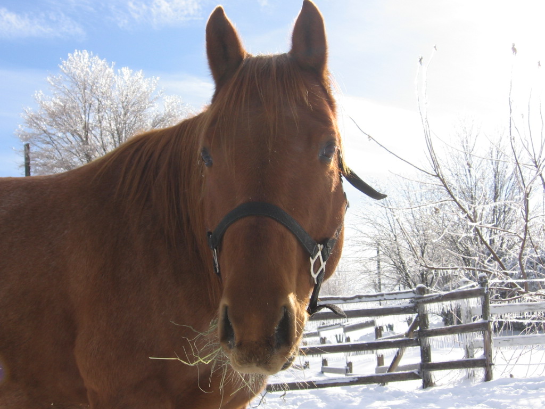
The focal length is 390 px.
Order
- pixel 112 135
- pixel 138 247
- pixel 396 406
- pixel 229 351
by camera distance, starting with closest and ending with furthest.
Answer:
pixel 229 351 < pixel 138 247 < pixel 396 406 < pixel 112 135

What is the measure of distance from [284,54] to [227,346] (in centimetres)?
162

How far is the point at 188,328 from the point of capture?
2033 millimetres

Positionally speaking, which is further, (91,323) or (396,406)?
(396,406)

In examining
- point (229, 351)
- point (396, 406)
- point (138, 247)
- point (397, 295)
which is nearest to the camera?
point (229, 351)

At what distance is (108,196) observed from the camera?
2.38 metres

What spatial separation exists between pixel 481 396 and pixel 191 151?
700 centimetres

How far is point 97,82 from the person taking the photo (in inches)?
923

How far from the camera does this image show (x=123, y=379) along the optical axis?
190 cm

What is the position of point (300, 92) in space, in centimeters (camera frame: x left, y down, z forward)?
(-15, -58, 201)

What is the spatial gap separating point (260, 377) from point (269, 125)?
132 centimetres

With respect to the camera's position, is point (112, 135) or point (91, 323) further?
point (112, 135)

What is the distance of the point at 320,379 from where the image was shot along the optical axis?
8133 millimetres

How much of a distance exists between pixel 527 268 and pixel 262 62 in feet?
41.1

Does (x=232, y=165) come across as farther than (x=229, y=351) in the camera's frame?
Yes

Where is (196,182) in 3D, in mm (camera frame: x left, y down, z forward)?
(439, -125, 2250)

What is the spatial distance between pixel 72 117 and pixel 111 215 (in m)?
23.5

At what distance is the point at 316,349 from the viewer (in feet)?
34.3

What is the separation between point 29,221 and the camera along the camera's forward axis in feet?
7.59

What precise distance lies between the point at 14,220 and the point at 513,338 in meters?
9.09

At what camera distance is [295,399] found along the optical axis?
7559 millimetres

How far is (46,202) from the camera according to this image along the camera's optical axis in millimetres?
2391

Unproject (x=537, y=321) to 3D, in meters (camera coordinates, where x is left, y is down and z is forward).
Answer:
(-2.89, 1.27, 4.24)
